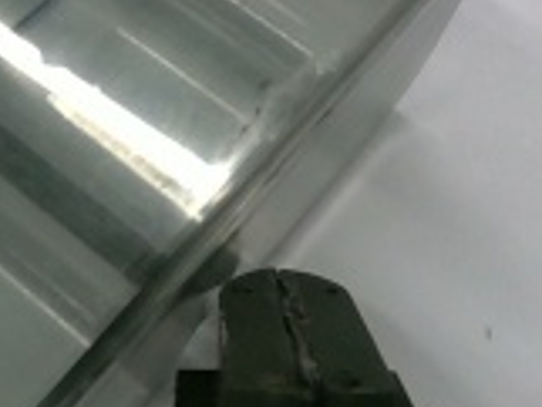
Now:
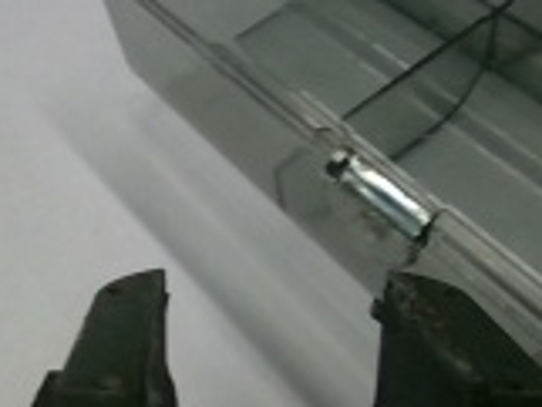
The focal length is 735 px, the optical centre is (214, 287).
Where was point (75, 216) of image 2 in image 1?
out of view
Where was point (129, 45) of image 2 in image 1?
out of view
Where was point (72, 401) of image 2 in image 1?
on the gripper
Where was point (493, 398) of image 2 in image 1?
on the gripper
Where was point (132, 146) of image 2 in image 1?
out of view
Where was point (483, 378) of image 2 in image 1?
on the gripper
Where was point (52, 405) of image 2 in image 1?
on the gripper
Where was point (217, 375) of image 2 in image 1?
out of view
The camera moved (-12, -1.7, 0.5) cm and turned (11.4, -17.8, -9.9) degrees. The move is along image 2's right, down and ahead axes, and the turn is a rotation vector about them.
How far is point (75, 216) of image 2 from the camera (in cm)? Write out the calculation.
In image 1: out of view, so can't triangulate
Estimated depth ≈ 17.9 cm
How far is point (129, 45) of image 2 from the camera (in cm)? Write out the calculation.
In image 1: out of view, so can't triangulate
Estimated depth ≈ 17.6 cm
